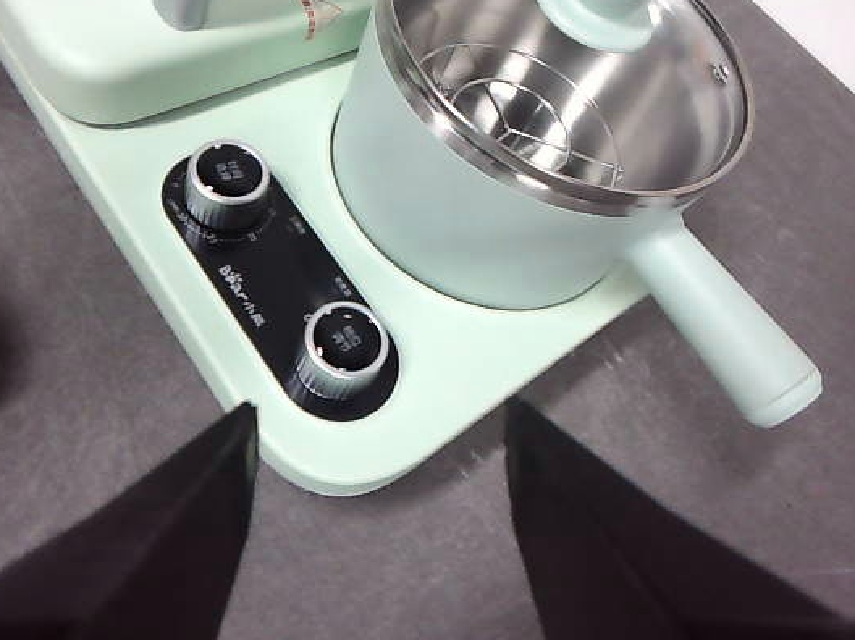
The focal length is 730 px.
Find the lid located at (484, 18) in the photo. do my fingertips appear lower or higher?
lower
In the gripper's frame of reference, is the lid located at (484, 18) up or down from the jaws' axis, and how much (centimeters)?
4.9 cm up
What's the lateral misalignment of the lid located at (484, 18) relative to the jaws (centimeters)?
4.9 cm to the right
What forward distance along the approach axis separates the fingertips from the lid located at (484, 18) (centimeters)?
25.9 cm
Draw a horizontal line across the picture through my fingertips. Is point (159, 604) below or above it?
below
